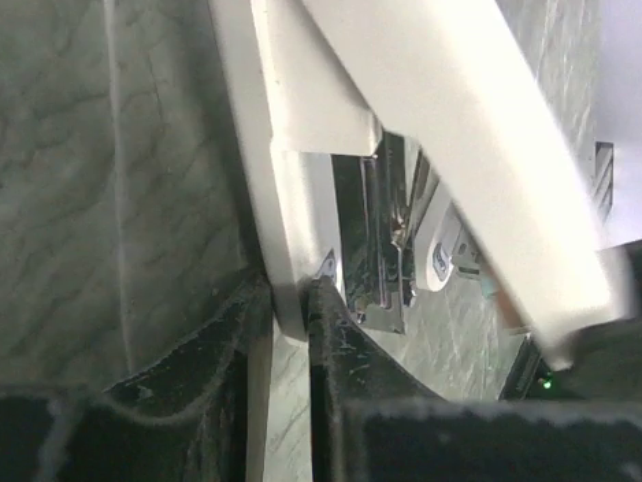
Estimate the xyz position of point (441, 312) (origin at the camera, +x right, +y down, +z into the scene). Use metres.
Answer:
(0.053, 0.032, 0.264)

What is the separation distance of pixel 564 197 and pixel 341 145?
41mm

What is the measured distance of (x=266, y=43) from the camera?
10.4 cm

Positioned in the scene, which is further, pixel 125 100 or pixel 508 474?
pixel 125 100

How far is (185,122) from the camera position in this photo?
0.124m

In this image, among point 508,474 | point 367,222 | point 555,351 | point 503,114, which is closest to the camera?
point 508,474

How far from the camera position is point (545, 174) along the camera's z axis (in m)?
0.101

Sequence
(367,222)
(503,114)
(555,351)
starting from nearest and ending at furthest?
(503,114), (555,351), (367,222)

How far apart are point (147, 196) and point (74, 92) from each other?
2.5cm

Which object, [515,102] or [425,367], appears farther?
[425,367]

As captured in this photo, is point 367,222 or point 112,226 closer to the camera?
point 112,226

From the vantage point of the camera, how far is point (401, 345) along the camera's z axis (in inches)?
9.18

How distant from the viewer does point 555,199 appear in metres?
0.103

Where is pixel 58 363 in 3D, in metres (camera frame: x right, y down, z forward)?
(-0.048, 0.022, 0.109)

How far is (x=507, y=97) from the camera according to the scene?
9.5cm

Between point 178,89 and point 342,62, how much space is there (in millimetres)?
41

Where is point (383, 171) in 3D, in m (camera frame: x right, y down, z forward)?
(0.016, -0.017, 0.146)

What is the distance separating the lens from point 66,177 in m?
0.104

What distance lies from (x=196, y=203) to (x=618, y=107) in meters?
0.528

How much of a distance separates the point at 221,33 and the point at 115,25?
2.0cm

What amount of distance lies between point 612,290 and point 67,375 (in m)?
0.105

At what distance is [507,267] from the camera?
0.109m

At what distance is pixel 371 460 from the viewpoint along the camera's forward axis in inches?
1.26
